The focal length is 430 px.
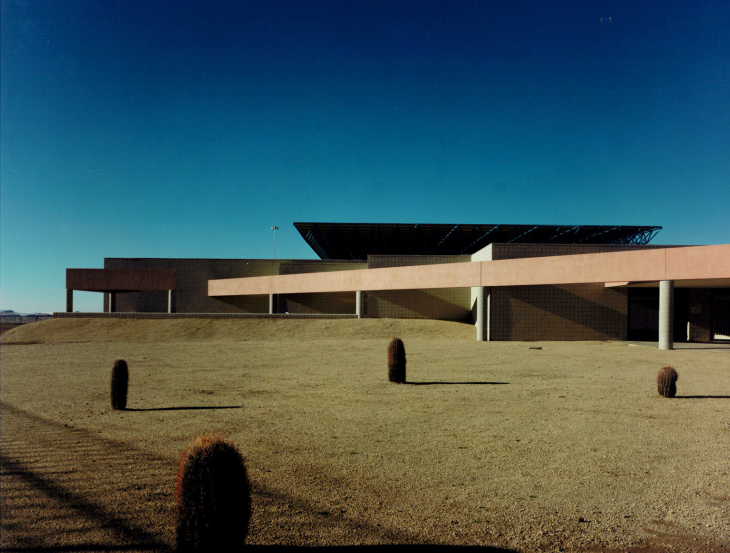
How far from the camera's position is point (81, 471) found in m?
5.81

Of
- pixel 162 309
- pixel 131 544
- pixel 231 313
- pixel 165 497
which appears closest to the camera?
pixel 131 544

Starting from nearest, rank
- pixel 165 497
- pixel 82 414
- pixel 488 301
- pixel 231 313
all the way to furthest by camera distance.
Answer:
pixel 165 497 → pixel 82 414 → pixel 488 301 → pixel 231 313

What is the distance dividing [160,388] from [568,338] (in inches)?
971

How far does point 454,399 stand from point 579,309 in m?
21.0

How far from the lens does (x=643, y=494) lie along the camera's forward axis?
17.0 feet

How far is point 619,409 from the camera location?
940cm

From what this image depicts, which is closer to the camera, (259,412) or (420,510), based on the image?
(420,510)

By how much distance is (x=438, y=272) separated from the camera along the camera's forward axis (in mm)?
31422

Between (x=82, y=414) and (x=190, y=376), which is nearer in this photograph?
(x=82, y=414)

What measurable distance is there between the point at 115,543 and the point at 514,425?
6503 mm

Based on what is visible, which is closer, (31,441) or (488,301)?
(31,441)

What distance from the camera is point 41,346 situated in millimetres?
24953

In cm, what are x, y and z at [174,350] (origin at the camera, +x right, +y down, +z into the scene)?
(-984, 380, 2217)

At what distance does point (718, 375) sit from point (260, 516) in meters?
16.0

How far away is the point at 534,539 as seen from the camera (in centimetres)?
418

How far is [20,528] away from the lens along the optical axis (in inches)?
172

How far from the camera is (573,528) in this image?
4.41 meters

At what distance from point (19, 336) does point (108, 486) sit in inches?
1386

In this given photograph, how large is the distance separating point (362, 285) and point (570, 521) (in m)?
32.0

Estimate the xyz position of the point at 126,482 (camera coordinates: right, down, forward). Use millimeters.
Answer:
(-3023, 2605, 5445)

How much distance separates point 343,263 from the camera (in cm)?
4228

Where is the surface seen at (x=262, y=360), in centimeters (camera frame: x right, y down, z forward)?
(-431, 352, 1802)
